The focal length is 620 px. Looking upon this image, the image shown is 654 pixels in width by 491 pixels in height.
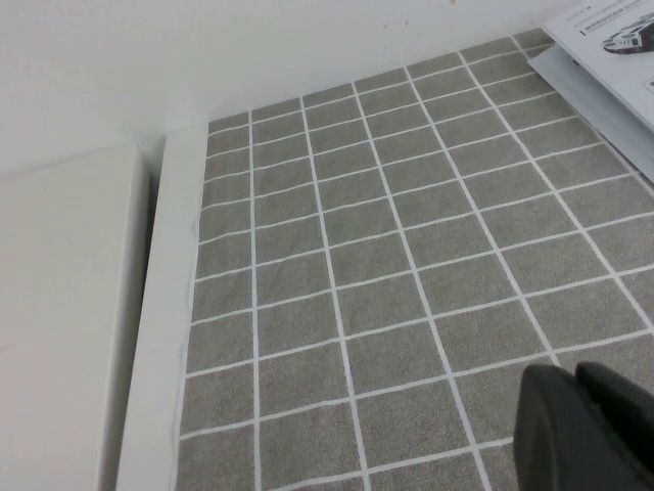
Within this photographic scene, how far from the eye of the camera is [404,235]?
15.57 inches

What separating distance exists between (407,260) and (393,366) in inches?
3.16

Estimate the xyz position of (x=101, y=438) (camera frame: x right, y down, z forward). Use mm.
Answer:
(-118, 99, 332)

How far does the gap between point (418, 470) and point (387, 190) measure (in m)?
0.213

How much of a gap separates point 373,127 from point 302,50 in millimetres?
107

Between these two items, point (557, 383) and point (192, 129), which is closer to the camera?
point (557, 383)

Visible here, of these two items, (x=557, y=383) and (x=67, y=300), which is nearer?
(x=557, y=383)

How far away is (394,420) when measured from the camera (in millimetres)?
297

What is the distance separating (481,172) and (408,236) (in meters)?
0.078

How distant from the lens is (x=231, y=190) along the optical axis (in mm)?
483

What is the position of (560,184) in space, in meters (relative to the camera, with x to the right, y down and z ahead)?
(0.151, -0.044, 0.396)

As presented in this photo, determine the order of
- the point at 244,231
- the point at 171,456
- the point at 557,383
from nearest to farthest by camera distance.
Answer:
the point at 557,383 < the point at 171,456 < the point at 244,231

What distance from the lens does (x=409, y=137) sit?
0.481 meters

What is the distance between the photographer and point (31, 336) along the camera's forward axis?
408mm

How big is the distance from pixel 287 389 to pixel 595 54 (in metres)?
0.334

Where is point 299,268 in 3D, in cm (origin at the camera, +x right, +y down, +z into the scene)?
(-1.5, 1.0, 39.5)

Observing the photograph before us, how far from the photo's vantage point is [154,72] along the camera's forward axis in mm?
541

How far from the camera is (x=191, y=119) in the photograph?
57.8cm

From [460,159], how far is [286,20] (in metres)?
0.204

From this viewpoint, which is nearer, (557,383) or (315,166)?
(557,383)

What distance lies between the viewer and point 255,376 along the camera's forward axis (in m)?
0.337

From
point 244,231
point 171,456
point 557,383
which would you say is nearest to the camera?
point 557,383

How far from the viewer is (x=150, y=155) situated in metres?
0.585
